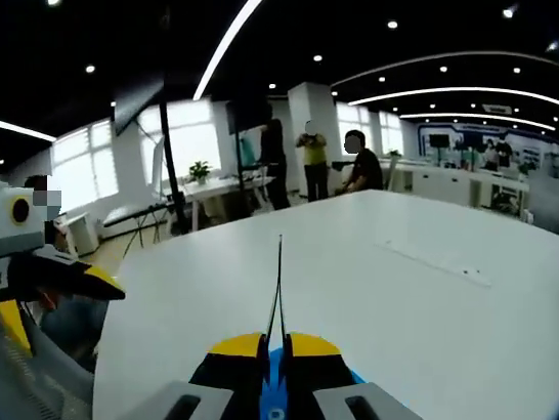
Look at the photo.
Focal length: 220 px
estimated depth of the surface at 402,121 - 5.563 meters
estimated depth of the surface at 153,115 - 3.447 meters
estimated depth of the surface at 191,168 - 2.889 meters
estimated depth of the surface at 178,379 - 0.164 meters
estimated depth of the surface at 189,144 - 3.914 meters
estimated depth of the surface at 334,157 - 4.167 meters
